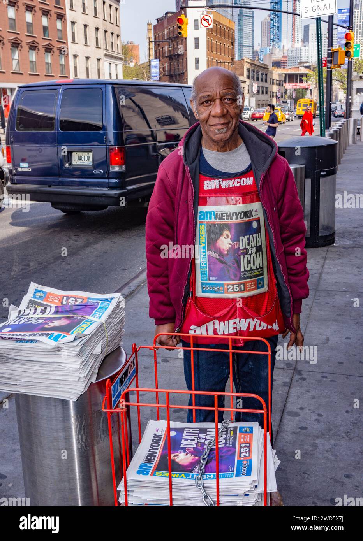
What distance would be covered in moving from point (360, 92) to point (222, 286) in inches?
2552

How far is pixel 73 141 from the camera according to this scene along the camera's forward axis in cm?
854

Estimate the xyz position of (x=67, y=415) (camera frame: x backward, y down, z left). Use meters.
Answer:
(-2.08, 0.54, 0.42)

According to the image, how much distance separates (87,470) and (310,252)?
18.8 feet

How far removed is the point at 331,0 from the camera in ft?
40.0

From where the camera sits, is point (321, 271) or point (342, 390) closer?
point (342, 390)

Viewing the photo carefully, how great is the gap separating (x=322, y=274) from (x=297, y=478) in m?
3.71

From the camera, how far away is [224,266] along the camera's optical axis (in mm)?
2455

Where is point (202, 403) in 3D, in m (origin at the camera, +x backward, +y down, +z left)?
(-2.63, 0.62, -0.10)

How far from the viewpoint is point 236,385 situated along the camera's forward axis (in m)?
2.69

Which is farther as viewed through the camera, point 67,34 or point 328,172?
point 67,34

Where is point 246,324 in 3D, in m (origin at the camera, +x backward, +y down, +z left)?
(-2.47, 0.24, -0.28)

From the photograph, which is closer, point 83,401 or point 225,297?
point 83,401

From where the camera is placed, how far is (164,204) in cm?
247

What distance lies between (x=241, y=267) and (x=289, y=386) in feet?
5.93

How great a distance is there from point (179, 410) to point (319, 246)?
14.7 ft

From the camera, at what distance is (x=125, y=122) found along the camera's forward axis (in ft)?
27.7

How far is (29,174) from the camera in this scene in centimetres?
904

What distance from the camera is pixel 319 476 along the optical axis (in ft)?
9.84

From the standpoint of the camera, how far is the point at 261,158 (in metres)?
2.45

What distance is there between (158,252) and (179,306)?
258 millimetres
